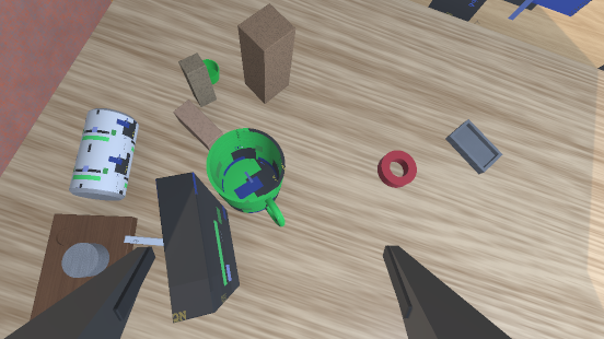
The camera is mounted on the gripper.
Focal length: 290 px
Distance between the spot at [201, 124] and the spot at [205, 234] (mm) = 254
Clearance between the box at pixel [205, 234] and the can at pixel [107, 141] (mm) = 114
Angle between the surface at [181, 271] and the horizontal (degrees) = 0
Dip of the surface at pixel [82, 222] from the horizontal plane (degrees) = 0
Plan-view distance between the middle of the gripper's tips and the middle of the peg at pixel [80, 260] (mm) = 241
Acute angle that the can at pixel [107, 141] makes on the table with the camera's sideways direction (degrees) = 88
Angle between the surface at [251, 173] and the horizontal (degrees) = 0
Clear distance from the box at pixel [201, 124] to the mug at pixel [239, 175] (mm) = 34
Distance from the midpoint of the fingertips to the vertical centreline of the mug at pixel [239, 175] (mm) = 114
